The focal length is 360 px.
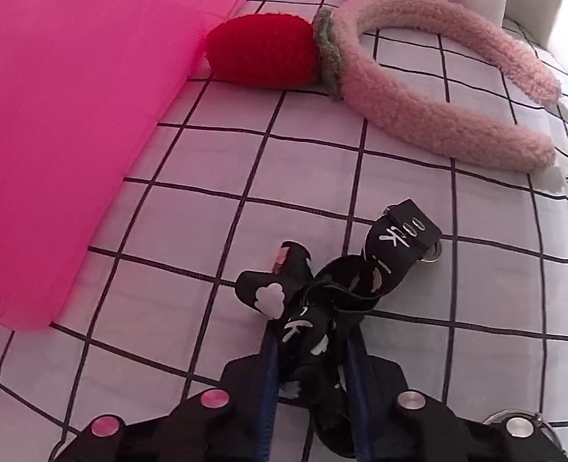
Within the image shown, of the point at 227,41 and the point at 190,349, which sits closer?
the point at 190,349

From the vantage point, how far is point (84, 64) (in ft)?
0.361

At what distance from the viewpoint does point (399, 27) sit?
9.51 inches

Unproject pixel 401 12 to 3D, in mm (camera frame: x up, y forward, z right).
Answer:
(164, 223, 84)

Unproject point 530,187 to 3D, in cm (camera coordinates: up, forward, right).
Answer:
(2.5, 16.5, 13.5)

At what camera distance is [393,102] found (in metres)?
0.164

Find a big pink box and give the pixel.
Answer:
(19, 84)

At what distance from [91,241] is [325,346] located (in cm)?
12.2

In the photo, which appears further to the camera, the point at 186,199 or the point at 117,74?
the point at 186,199

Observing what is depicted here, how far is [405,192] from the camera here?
0.165 m

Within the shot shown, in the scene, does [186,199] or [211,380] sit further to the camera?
[186,199]

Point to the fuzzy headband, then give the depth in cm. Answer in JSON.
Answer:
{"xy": [440, 108], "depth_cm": 15.7}

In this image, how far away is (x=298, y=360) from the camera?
105mm

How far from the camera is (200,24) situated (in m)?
0.192

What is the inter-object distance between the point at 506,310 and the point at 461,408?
0.161 feet

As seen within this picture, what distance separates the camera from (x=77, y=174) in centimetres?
13.1

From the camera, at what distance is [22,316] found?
0.119 meters

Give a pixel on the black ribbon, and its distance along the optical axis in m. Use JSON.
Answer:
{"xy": [342, 295], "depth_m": 0.114}

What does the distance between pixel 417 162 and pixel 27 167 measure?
174mm
